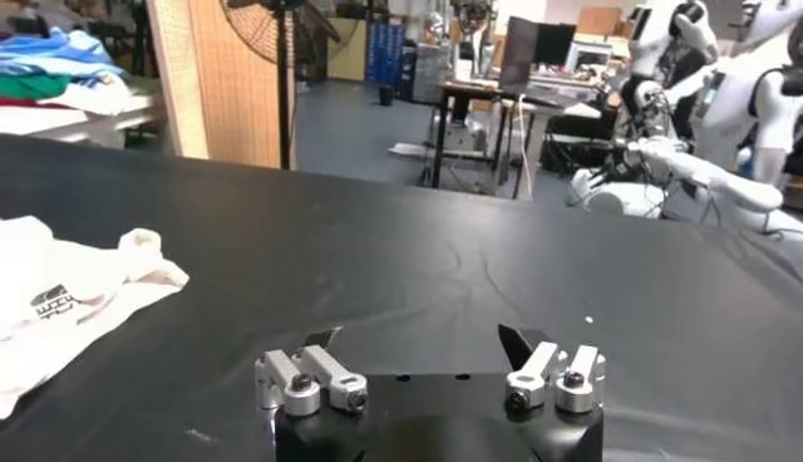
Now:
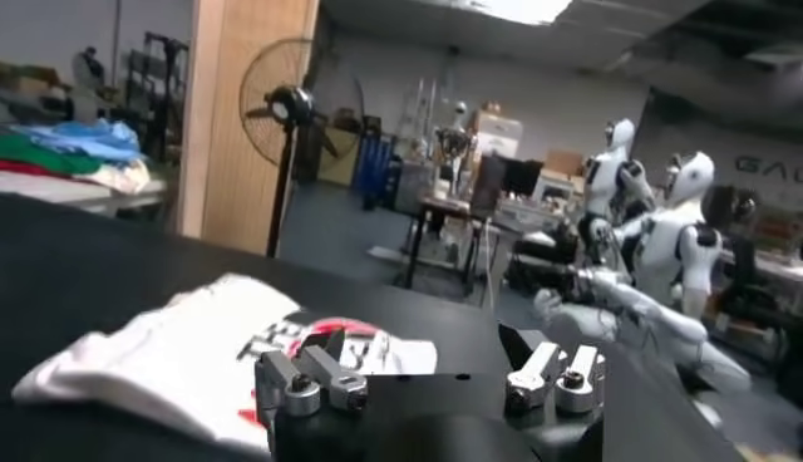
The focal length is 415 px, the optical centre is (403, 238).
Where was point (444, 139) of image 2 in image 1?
[461, 10]
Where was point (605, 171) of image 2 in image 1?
[657, 19]
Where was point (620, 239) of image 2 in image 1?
[673, 101]
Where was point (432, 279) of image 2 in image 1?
[460, 170]
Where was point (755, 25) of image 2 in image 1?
out of view
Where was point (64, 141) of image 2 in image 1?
[17, 59]
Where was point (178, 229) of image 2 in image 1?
[177, 149]
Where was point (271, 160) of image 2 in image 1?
[267, 56]
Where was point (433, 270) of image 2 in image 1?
[461, 161]
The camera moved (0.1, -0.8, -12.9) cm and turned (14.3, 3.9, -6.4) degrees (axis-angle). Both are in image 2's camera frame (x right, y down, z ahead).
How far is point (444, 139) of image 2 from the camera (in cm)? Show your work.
Same point in image 1: (461, 10)
Lens distortion: small
Corrected for the turn = (461, 10) rotated by (-14.3, -3.9, 6.4) degrees = (445, 137)
Shift in y = 137 − 139 = -2 px, too small to triangulate
Estimated depth ≈ 433.1 cm
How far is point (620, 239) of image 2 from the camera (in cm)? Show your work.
Same point in image 1: (673, 101)
Lens distortion: small
Corrected for the turn = (673, 101) rotated by (-14.3, -3.9, 6.4) degrees = (632, 239)
Shift in x = 632 − 620 = 12 px
Pixels from centre = 632 − 403 = 229 px
Depth = (focal length × move right − pixels from centre × move ahead) / shift = (415 × 0.1 − 229 × (-12.9)) / 12 = (41.5 − (-2954.1)) / 12 = 2995.6 / 12 = 249.6 cm
